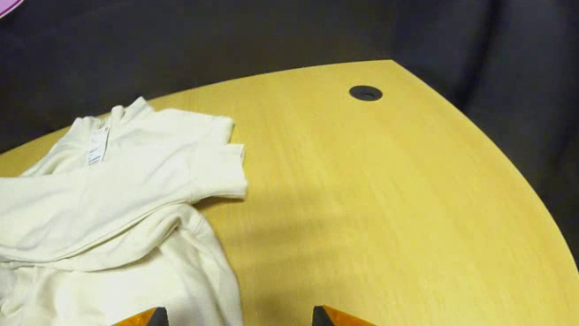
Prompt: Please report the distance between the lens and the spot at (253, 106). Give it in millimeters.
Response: 457

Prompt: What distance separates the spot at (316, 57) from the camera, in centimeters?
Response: 53.7

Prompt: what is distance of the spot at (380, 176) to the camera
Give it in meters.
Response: 0.324

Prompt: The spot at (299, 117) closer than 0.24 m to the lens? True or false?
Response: false

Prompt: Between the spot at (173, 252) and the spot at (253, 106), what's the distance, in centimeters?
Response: 30.0

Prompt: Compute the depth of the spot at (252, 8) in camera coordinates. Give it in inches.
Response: 16.0

